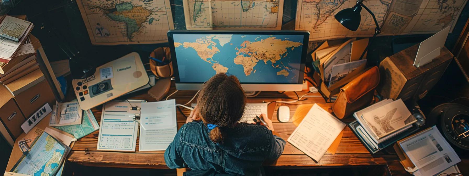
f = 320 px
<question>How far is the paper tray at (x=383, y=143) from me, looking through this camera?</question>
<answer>157.1cm or so.</answer>
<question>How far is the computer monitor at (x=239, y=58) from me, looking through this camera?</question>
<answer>160.5cm or so.</answer>
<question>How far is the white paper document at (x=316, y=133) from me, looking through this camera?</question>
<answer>166.7cm or so.</answer>
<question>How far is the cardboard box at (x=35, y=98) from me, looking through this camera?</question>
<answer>163.3cm or so.</answer>
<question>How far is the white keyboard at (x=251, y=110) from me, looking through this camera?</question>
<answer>176.7cm or so.</answer>
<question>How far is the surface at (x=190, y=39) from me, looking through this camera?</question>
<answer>154.8cm or so.</answer>
